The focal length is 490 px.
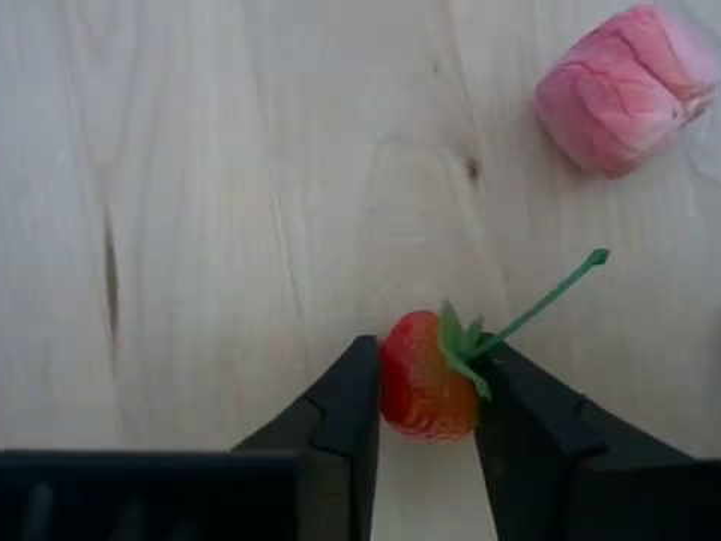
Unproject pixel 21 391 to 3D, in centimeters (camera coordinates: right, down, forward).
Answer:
(-7.9, 2.8, 11.3)

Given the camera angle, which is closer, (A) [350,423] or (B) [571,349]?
(A) [350,423]

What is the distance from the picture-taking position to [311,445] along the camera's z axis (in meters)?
0.061

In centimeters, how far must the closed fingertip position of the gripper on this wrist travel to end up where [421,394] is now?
1.7

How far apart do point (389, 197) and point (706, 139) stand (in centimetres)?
7.6

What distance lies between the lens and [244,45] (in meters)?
0.116

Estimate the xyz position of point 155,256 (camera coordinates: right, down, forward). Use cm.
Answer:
(-4.8, -0.3, 11.4)

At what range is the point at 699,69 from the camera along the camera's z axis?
3.50 inches

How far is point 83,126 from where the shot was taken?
11.6 centimetres

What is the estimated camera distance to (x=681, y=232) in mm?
111

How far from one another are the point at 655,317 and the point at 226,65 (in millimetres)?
116

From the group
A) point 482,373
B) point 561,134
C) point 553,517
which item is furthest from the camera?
point 561,134

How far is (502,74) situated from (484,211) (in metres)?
0.033

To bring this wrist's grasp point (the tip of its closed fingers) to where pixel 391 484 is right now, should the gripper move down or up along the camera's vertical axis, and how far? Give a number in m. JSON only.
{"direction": "down", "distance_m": 0.028}

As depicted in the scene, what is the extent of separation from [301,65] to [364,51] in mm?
15

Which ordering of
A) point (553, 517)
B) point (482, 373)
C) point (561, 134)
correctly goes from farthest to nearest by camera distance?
point (561, 134) > point (482, 373) > point (553, 517)

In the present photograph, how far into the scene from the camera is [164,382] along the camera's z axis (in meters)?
0.112

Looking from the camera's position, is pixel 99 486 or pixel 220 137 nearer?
pixel 99 486

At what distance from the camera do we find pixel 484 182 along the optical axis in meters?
0.113

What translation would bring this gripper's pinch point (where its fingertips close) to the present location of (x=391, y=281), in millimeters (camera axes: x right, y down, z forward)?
(-5, -18, 3)

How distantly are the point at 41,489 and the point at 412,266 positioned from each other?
86 millimetres

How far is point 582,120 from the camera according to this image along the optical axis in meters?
0.096

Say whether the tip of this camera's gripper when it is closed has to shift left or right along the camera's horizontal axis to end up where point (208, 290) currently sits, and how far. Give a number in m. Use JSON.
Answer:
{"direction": "left", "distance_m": 0.047}

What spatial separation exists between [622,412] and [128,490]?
107 millimetres

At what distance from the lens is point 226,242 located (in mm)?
114

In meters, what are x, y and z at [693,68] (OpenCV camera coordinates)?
(0.062, -0.038, 0.089)

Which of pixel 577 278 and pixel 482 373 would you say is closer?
pixel 482 373
